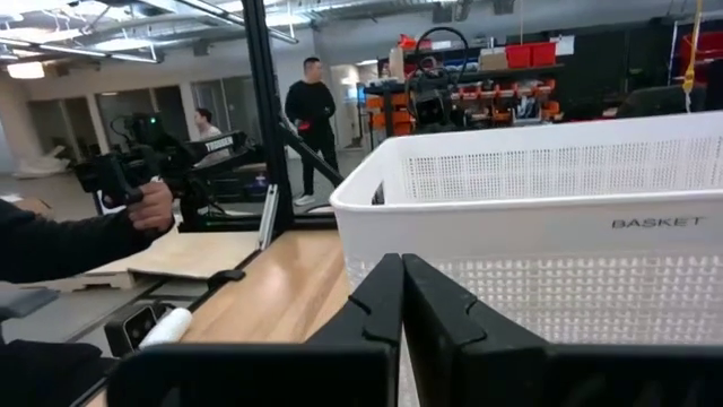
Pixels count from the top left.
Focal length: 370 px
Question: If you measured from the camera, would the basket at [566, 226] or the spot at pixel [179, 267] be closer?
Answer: the basket at [566, 226]

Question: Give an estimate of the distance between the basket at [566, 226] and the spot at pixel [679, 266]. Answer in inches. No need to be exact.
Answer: 2 in

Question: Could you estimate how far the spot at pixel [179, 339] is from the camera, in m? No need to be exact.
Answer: 0.44 m

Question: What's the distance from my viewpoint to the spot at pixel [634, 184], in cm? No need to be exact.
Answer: 33 cm

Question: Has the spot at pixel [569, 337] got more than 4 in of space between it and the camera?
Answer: yep

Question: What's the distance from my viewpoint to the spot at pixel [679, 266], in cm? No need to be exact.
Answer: 17 cm

